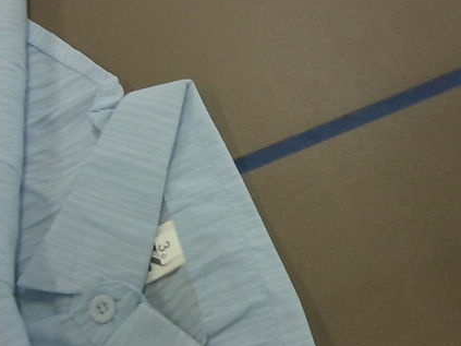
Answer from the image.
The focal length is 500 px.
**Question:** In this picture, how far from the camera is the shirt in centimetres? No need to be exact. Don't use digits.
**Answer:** twenty-eight centimetres

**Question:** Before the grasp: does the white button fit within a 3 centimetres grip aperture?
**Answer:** yes

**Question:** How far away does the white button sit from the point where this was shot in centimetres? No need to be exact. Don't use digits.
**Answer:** twenty-three centimetres

